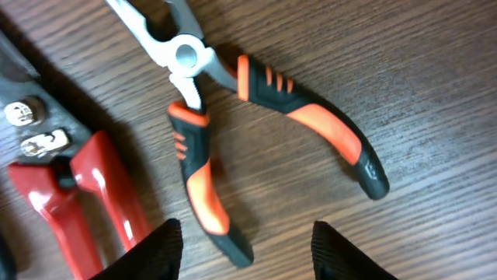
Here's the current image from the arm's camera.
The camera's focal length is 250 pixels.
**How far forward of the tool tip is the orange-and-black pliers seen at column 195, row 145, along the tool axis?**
0.024 meters

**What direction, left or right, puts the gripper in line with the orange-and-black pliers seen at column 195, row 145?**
left

